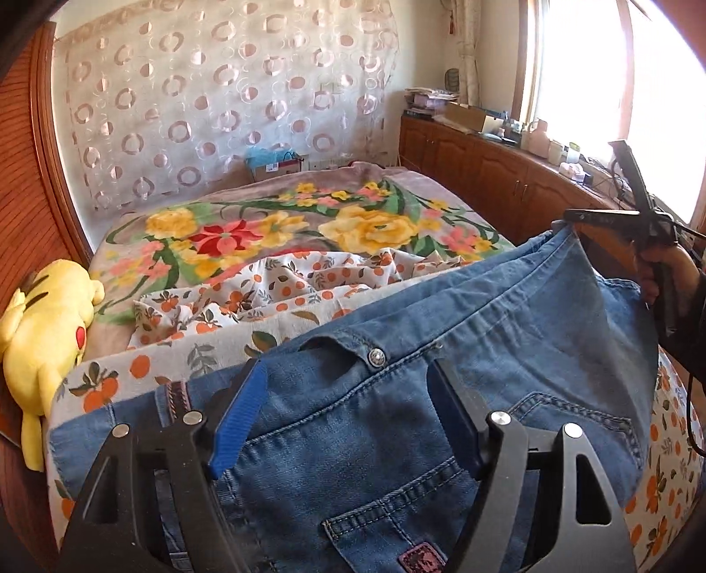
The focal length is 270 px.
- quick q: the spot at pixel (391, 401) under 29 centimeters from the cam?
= yes
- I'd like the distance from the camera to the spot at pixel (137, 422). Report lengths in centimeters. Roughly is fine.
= 10
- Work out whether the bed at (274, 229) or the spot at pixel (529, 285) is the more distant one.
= bed at (274, 229)
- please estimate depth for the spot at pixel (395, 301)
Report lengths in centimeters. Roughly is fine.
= 18
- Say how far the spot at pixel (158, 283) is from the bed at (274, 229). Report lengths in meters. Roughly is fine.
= 0.37
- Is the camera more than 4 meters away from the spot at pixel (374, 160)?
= no
